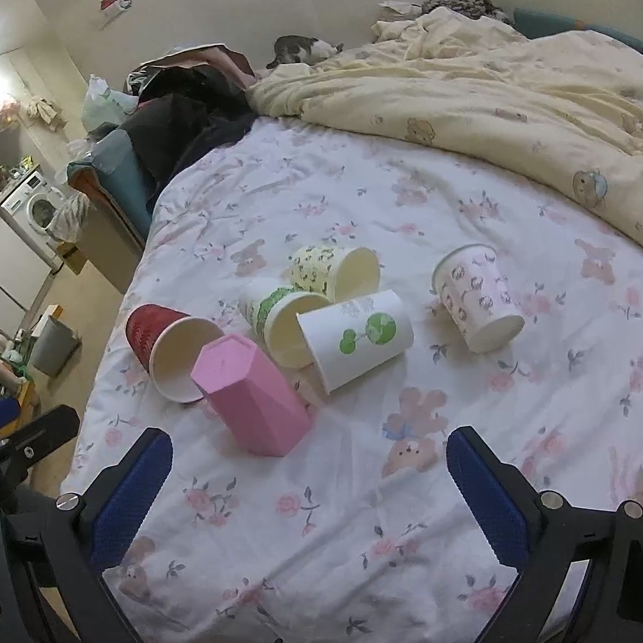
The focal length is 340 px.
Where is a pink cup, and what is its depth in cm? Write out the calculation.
Pixel: (260, 406)
Opposite edges: (221, 417), (281, 373)
Size in pixels = sqrt((281 - 221)^2 + (417 - 373)^2) = 74 px
Real size ≈ 5.4 cm
Distance from the camera = focal length * real size / size in pixels = 340 * 5.4 / 74 = 24.8 cm
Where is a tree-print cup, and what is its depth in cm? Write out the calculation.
Pixel: (350, 337)
Opposite edges: (346, 301), (372, 368)
Size in pixels = sqrt((372 - 346)^2 + (368 - 301)^2) = 72 px
Real size ≈ 5.6 cm
Distance from the camera = focal length * real size / size in pixels = 340 * 5.6 / 72 = 26.4 cm
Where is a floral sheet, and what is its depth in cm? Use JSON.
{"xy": [350, 541], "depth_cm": 20.0}
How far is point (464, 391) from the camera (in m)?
0.25
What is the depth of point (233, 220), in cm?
50.6
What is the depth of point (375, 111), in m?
0.50
